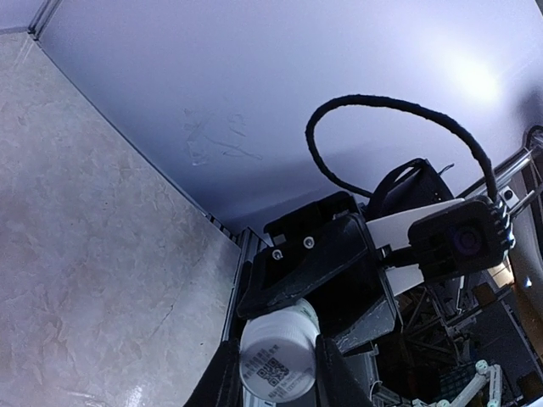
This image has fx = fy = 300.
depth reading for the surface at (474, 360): 2.411 m.
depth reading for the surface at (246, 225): 0.722 m.
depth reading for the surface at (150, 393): 0.288 m.
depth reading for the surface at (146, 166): 0.547 m.
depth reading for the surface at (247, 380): 0.069 m.
